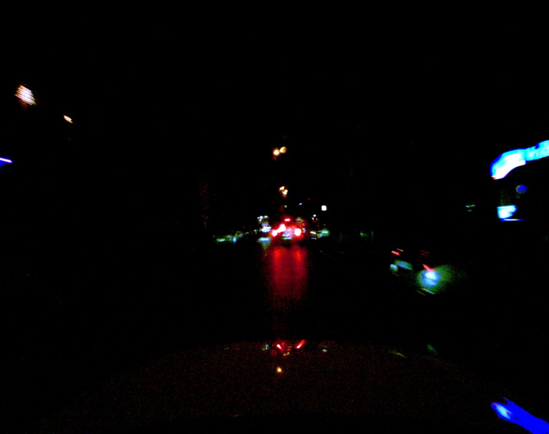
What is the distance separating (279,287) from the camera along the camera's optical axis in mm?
7999

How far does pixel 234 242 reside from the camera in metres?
24.6

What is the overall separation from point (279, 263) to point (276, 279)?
3.79 metres

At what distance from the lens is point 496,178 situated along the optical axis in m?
16.2

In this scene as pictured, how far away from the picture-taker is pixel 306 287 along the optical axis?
7.77 m

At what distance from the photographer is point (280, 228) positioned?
77.9ft

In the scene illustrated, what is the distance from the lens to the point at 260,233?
3987 centimetres

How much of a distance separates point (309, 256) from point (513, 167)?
9.36m

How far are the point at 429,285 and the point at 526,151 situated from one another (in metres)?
10.6

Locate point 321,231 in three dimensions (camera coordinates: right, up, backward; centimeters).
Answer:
(400, -124, -2649)

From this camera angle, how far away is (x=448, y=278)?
503 centimetres

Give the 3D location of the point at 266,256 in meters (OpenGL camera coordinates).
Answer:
(-0.34, -1.87, -15.30)

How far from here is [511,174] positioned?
49.3 ft

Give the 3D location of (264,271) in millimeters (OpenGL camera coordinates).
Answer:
(-296, -1802, -10633)

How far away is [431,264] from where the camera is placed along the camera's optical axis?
5125mm
